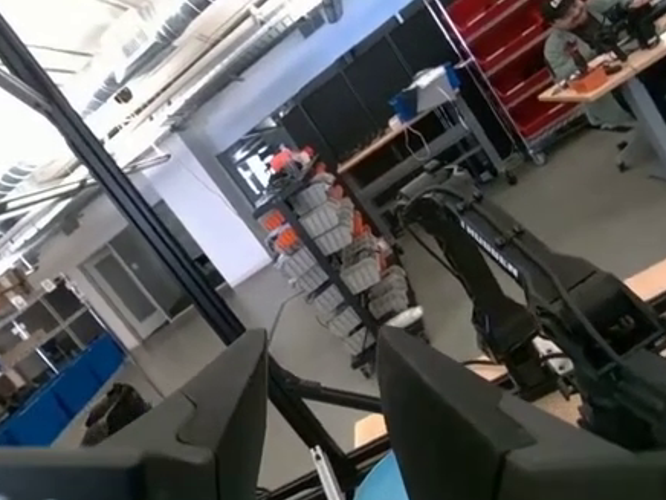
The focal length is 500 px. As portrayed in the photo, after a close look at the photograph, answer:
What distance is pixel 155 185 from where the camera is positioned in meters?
5.153

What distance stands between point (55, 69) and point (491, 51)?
3.449 meters

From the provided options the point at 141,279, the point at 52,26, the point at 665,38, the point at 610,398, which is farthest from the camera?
the point at 141,279

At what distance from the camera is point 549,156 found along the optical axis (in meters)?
4.543

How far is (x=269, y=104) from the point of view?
484.5 cm

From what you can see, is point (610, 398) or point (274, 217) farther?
point (274, 217)

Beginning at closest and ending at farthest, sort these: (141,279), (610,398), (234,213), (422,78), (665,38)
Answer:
(610,398)
(665,38)
(422,78)
(141,279)
(234,213)

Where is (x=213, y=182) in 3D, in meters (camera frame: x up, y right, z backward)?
(0.701, -1.259, -5.077)

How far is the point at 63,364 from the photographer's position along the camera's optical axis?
348.1cm

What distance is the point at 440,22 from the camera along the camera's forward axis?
4306 millimetres

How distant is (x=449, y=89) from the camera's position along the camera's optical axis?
4084 mm

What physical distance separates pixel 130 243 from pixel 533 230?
3.436 metres

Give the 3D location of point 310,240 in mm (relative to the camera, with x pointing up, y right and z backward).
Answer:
(51, -134, -2827)

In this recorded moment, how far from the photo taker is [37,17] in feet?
9.687

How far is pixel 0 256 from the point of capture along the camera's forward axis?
4142 millimetres

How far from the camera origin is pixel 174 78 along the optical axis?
443.5cm

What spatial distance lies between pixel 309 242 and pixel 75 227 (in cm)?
287.5

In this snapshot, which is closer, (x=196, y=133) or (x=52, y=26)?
(x=52, y=26)

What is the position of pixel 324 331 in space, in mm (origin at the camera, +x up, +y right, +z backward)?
(-649, -79, -3976)

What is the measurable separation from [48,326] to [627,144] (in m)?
4.271

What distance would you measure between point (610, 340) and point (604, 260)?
247.0 cm

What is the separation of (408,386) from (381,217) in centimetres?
429.8

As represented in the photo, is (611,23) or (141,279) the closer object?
(611,23)
